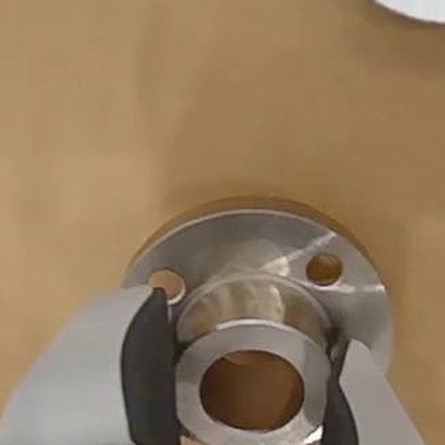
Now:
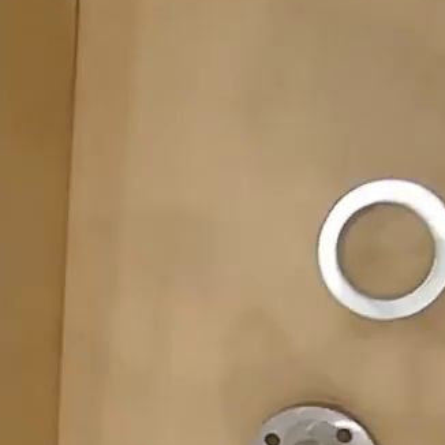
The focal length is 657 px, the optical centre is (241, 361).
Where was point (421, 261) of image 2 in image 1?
out of view
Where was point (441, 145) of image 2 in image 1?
out of view
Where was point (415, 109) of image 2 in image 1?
out of view
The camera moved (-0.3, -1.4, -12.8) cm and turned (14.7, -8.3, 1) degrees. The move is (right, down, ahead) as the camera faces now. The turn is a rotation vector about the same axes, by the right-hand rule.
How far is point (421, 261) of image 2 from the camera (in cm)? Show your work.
Same point in image 1: out of view, so can't triangulate
Depth by eye ≈ 24.2 cm
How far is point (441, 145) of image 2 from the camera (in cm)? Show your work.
Same point in image 1: out of view, so can't triangulate
Depth by eye ≈ 23.1 cm
